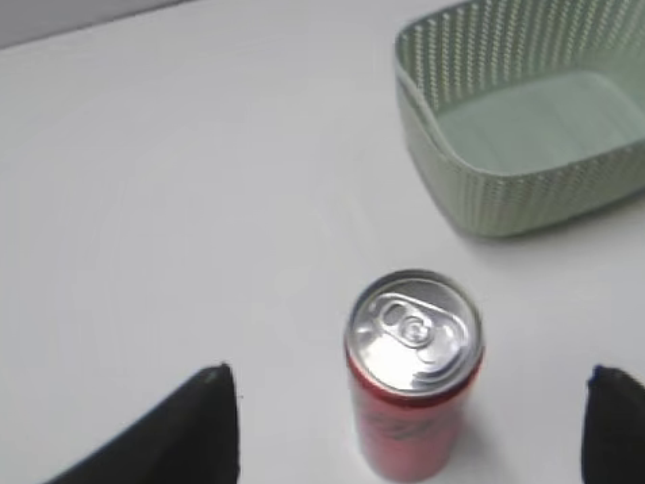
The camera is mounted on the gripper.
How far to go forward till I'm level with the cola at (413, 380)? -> 99 mm.
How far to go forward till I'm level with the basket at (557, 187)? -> 290 mm.
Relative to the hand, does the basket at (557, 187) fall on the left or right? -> Right.
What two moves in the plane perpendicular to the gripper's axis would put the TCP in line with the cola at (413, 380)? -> 2 mm right, 55 mm down.
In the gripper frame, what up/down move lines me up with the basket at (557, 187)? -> 38 mm down.
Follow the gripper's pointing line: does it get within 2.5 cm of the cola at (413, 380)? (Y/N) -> N.
